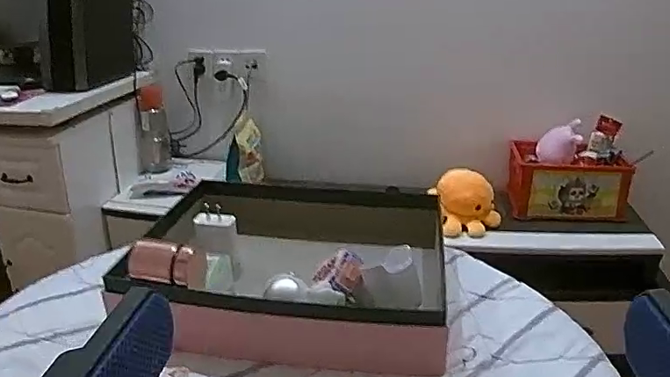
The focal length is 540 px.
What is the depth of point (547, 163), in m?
1.36
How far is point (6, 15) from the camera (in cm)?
136.9
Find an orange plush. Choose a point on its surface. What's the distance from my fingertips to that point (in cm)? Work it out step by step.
Where the fingertips would meet: at (398, 289), depth ≈ 12.9 cm
Orange plush: at (466, 198), depth ≈ 129.7 cm
Forward = object depth - fingertip depth = 129.7 - 12.9 = 116.8 cm
Right of the fingertips ≈ 17.3 cm
Down from the fingertips ≈ 10.3 cm
Total distance = √(forward² + right² + down²) = √(116.8² + 17.3² + 10.3²) = 118.5 cm
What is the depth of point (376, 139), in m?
1.58
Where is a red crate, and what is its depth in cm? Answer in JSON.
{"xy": [539, 190], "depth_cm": 137.1}
